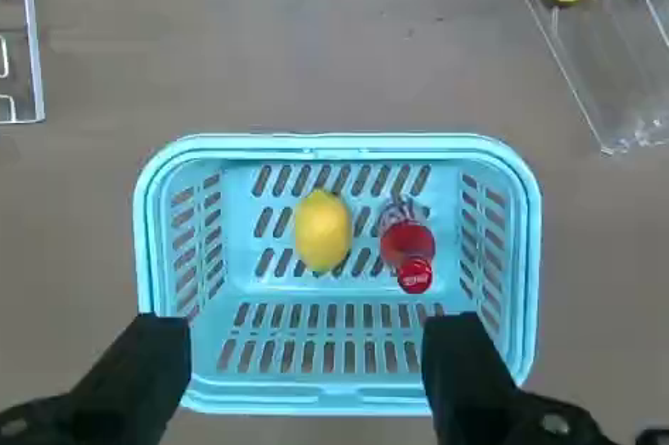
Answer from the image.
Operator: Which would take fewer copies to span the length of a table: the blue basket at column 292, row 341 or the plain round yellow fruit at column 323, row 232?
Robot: The blue basket
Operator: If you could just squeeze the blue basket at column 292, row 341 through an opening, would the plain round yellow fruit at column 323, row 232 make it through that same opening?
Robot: Yes
